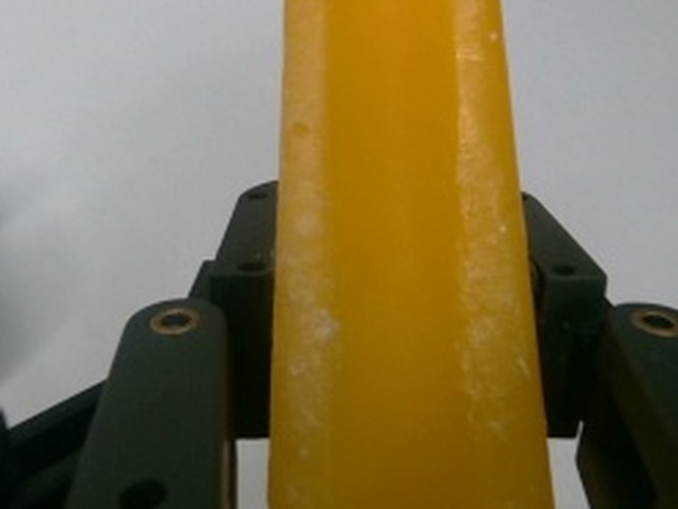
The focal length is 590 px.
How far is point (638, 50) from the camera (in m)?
0.280
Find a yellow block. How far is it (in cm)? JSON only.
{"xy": [411, 472], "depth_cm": 6.8}
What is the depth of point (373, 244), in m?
0.077
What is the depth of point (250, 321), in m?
0.084
